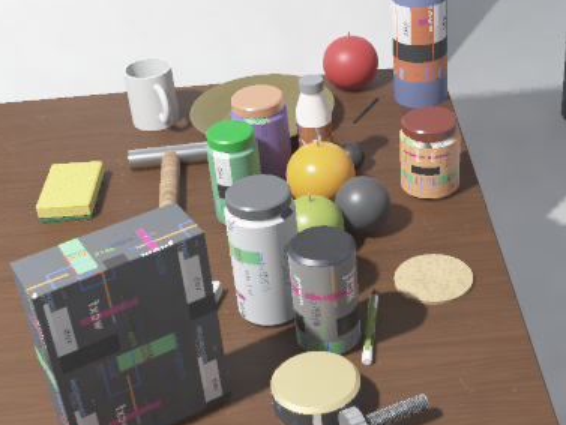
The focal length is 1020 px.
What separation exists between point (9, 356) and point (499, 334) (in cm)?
51.1

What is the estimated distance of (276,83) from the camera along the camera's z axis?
151.7 cm

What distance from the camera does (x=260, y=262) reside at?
1028mm

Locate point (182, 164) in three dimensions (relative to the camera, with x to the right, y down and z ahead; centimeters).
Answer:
(-13.4, -6.4, 137.3)

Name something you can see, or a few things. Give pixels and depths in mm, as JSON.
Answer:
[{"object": "jar", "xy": [230, 158], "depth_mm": 1181}, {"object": "bolt", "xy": [388, 415], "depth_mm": 922}, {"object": "bottle", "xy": [419, 11], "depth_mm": 1370}, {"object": "sponge", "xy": [71, 192], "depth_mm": 1296}]

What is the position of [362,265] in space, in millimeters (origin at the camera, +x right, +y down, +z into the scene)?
(90, 59, 1156)

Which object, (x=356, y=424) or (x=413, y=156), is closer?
(x=356, y=424)

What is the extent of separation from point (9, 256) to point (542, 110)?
1765 mm

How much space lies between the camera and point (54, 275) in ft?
2.800

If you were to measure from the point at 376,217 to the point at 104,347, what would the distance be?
0.400 metres

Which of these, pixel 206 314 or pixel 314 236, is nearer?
pixel 206 314

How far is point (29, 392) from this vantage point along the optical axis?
1.029 meters

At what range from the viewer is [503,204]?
2.308m

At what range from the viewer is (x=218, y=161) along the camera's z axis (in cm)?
118.8

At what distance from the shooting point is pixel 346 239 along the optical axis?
989 millimetres

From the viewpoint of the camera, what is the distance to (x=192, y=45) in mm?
1674

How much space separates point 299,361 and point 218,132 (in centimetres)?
33.0
